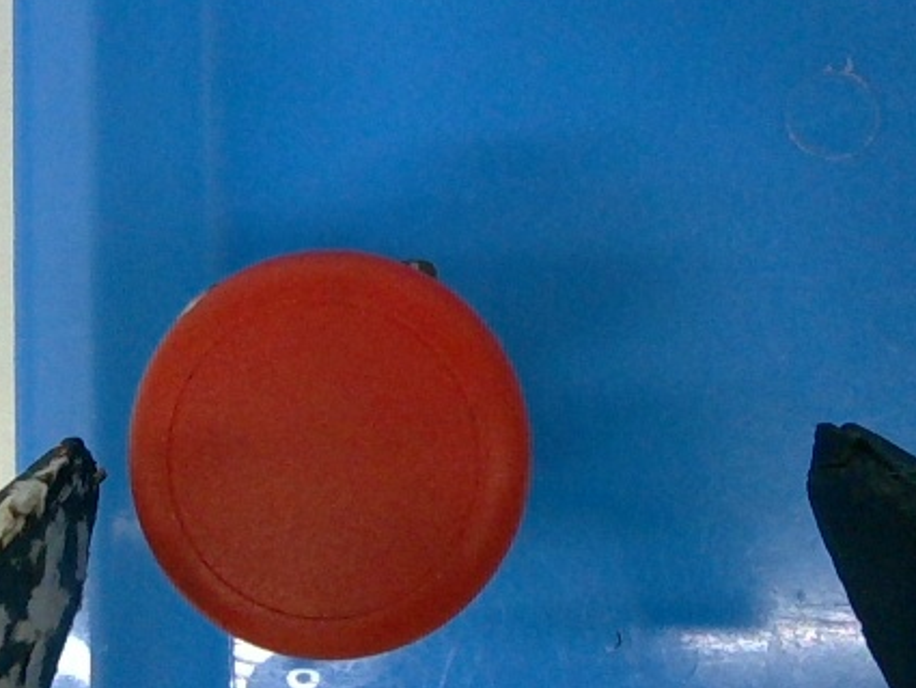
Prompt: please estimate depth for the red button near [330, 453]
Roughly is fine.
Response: ~8 cm.

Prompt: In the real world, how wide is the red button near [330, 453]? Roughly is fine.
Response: ~4 cm.

